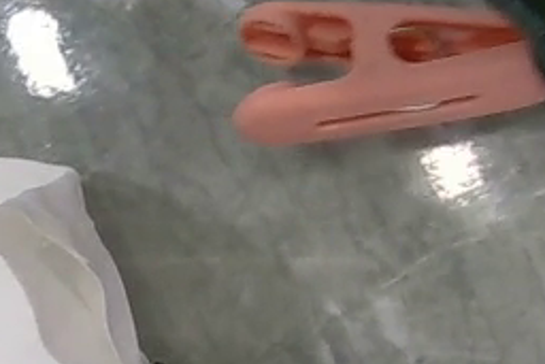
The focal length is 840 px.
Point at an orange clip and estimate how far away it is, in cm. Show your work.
Location: (422, 67)
Opposite edges: (394, 5), (394, 130)
Size in the image = 130 - 5 = 125 px
Actual size ~ 2.2 cm
Depth = focal length * actual size / size in the image = 840 * 2.2 / 125 = 14.8 cm
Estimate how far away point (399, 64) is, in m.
0.14
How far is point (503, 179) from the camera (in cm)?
16.1
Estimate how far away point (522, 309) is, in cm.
16.0
